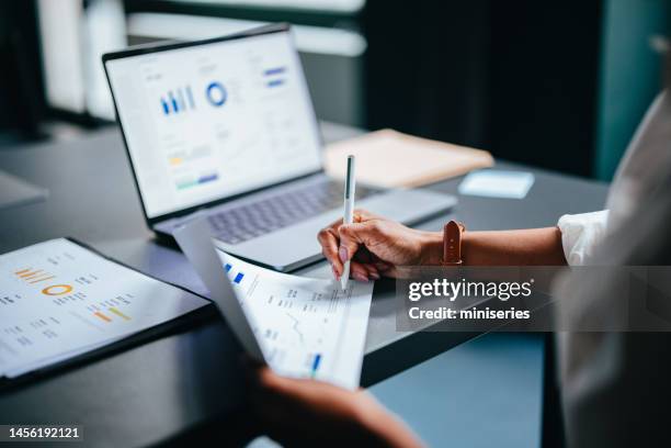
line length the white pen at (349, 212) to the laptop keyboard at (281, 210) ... 7.4 inches.
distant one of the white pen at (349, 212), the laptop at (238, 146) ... The laptop.
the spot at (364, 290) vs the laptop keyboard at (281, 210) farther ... The laptop keyboard at (281, 210).
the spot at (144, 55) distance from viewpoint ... 49.4 inches.
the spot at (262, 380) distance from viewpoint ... 36.5 inches.
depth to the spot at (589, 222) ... 44.2 inches.
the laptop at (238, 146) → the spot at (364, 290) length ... 12.4 inches.
